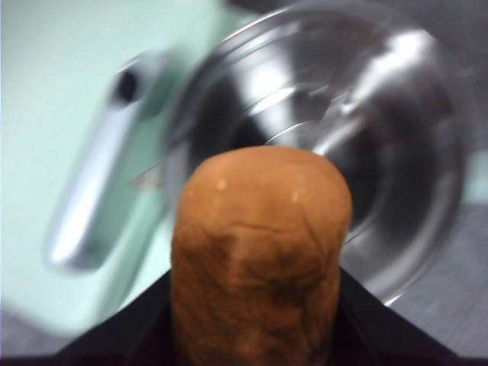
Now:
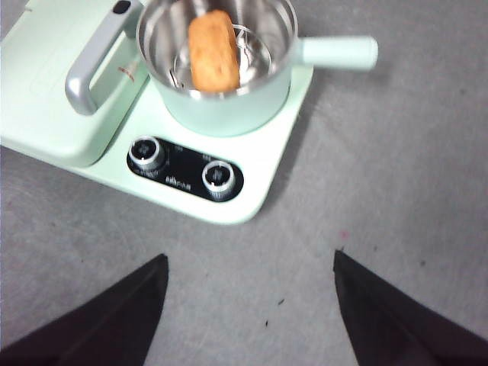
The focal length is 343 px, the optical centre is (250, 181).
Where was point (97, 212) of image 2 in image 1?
hidden
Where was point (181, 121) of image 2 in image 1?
hidden
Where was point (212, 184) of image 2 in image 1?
out of view
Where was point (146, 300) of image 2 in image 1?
on the gripper
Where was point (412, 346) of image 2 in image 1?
on the gripper
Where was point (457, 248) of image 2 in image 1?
out of view
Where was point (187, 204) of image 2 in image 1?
out of view
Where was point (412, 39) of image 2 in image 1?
out of view
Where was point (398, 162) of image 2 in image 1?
out of view
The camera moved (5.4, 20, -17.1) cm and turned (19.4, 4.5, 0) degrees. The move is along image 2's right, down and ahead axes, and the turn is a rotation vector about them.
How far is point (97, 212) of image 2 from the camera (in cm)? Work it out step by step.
Match in image 1: hidden, so can't triangulate
Estimated depth ≈ 42.3 cm
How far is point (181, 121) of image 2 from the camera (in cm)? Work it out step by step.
Match in image 1: hidden, so can't triangulate
Estimated depth ≈ 38.9 cm
